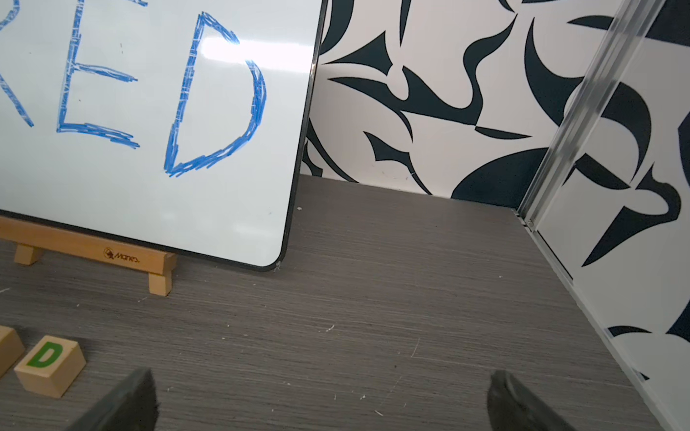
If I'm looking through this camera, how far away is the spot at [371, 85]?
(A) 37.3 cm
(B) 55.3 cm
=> B
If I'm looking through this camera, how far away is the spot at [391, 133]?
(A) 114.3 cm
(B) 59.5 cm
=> B
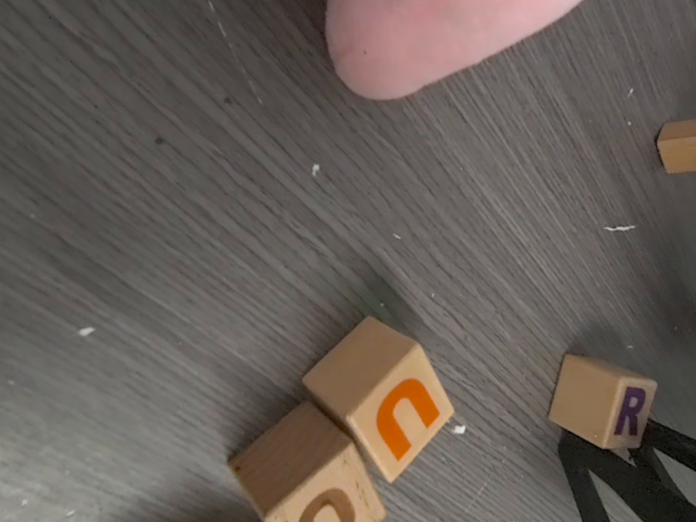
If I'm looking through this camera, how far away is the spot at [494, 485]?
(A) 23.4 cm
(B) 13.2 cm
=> A
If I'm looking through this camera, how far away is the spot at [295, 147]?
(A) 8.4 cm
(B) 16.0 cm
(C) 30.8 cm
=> B
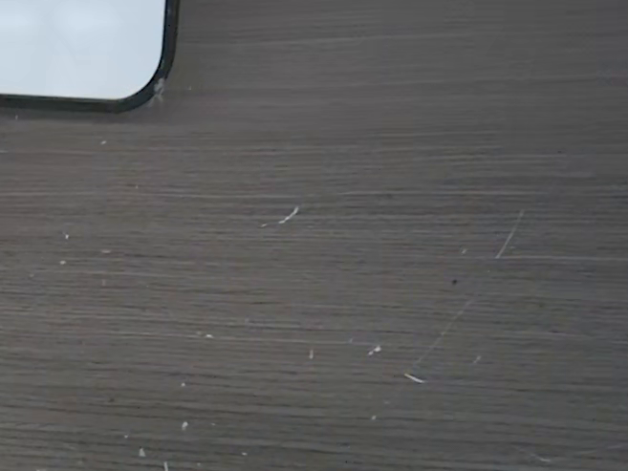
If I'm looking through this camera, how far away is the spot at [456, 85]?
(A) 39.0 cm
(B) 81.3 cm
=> A
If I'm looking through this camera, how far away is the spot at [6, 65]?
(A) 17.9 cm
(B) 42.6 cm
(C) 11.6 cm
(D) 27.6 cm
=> D
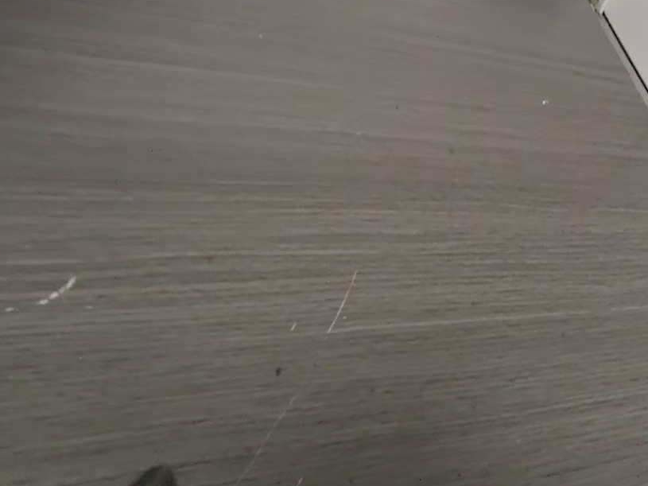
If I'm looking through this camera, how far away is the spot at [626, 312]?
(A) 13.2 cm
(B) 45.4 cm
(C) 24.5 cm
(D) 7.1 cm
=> C
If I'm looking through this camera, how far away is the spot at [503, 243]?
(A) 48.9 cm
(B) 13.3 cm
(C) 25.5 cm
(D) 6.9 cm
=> C
